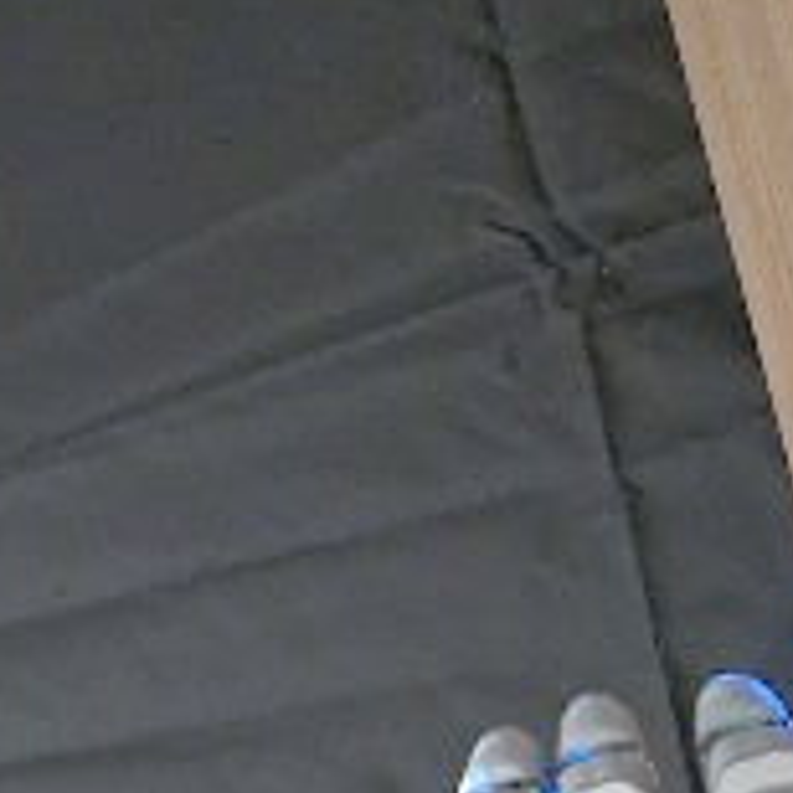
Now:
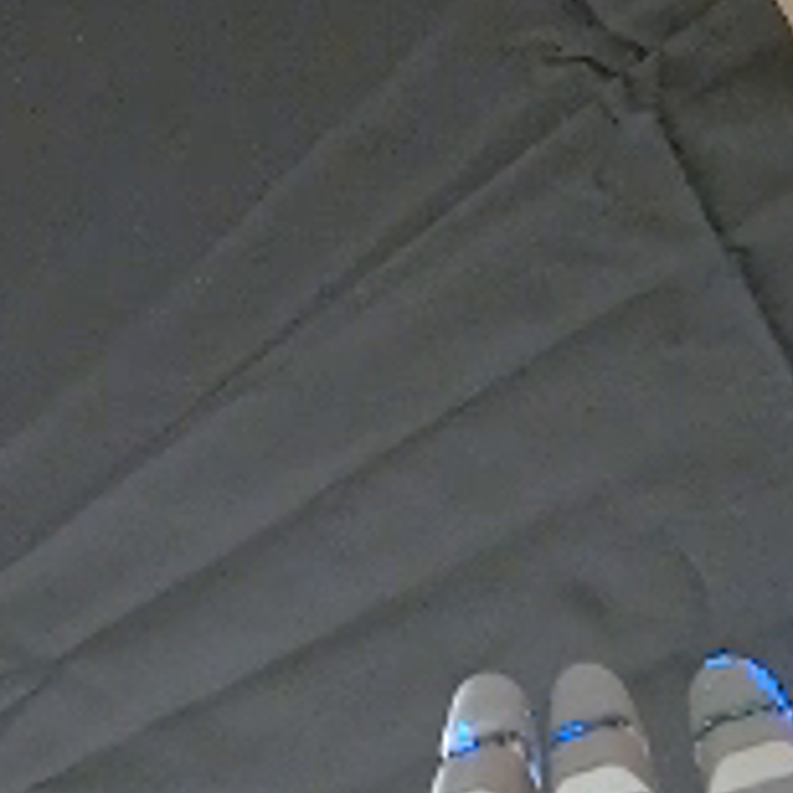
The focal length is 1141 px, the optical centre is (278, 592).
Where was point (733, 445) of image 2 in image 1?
[577, 685]
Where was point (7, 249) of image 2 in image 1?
out of view
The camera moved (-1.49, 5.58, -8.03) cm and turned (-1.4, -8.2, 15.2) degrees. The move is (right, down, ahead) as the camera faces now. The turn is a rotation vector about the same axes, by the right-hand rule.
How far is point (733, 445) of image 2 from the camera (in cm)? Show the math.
Same point in image 1: (577, 685)
Lens distortion: small, but non-square pixels can throw off triangulation
Depth by eye ≈ 66.4 cm
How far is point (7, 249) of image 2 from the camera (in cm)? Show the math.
Same point in image 1: out of view, so can't triangulate
Depth by eye ≈ 92.3 cm
